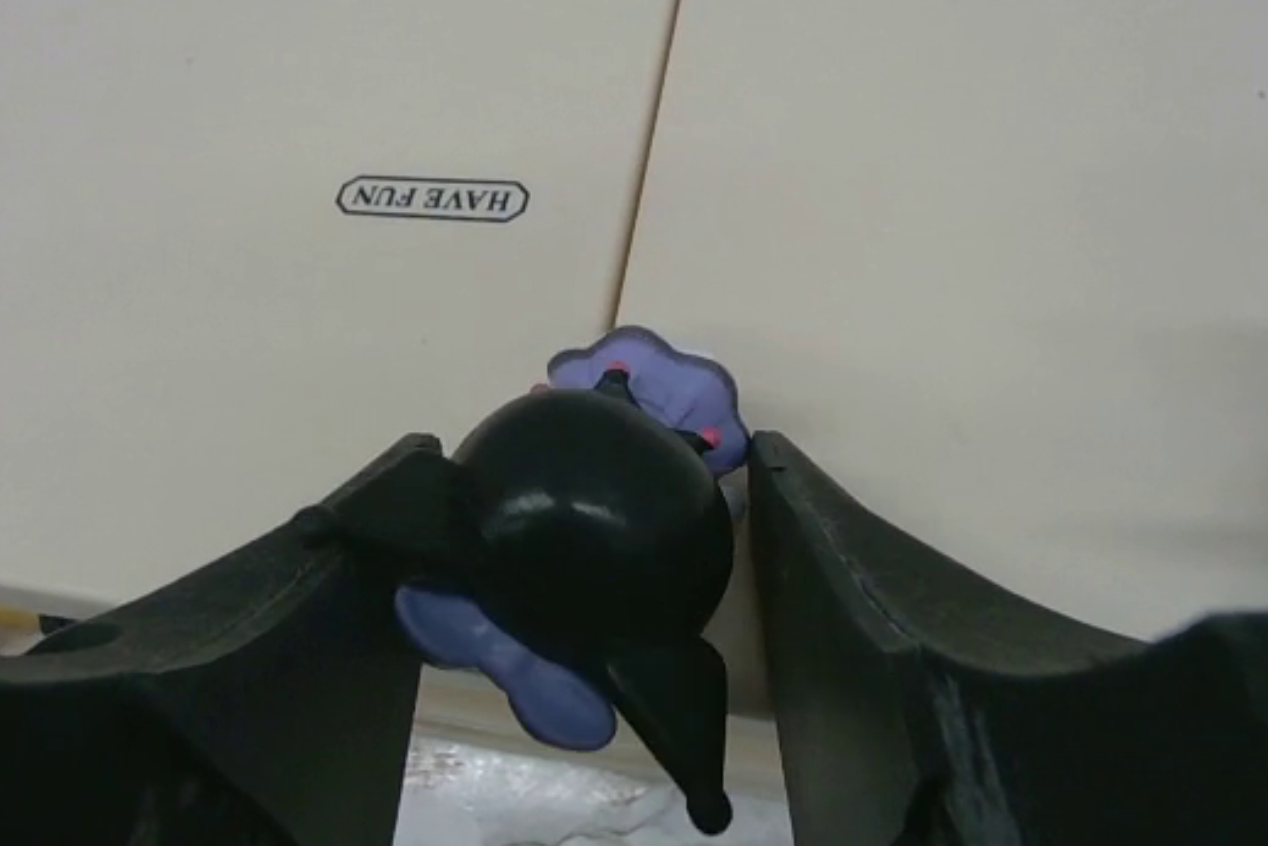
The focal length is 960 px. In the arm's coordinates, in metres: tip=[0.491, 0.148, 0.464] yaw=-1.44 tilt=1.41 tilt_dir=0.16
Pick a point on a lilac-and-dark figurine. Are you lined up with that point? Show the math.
Lilac-and-dark figurine: pixel (590, 522)
Spot straight below the gripper: (592, 452)
Offset right in the picture ≈ 0.005 m
Offset up in the picture ≈ -0.022 m
Picture right, in the arm's axes = (cos(yaw), sin(yaw)) = (cos(-1.44), sin(-1.44)) = (0.130, -0.991)
Picture up, in the arm's axes = (-sin(yaw), cos(yaw)) = (0.991, 0.130)
Move = offset right × picture right + offset up × picture up = 0.005 × (0.130, -0.991) + (-0.022) × (0.991, 0.130) = (-0.021, -0.008) m
New position = tip + move = (0.491, 0.148) + (-0.021, -0.008) = (0.470, 0.140) m
Length of the move = √((-0.021)² + (-0.008)²) = 0.022 m
Lined up (within 0.02 m)? 0.022 ≥ 0.02, so no
